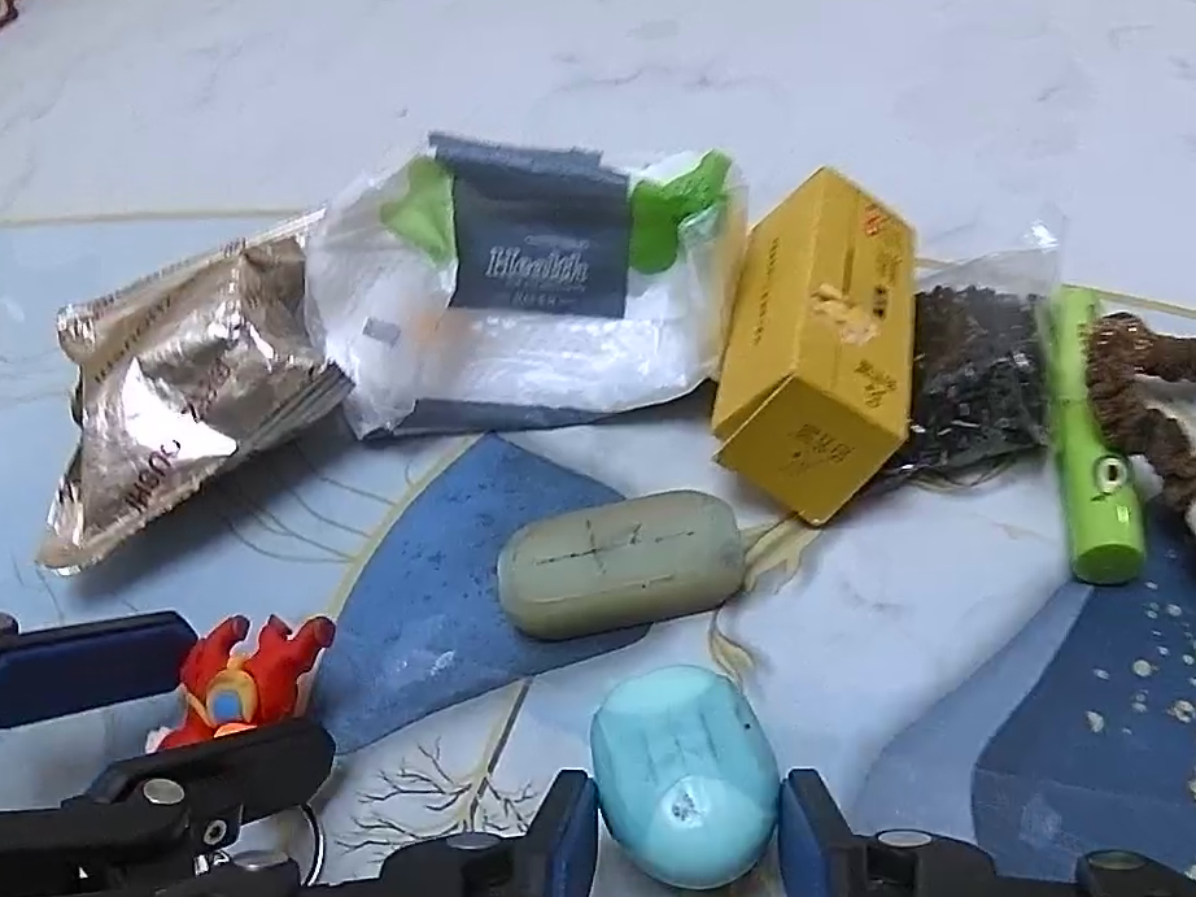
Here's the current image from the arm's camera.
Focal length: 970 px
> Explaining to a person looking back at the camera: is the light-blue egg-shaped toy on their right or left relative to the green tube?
right
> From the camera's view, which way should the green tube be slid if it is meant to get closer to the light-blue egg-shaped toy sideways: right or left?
left
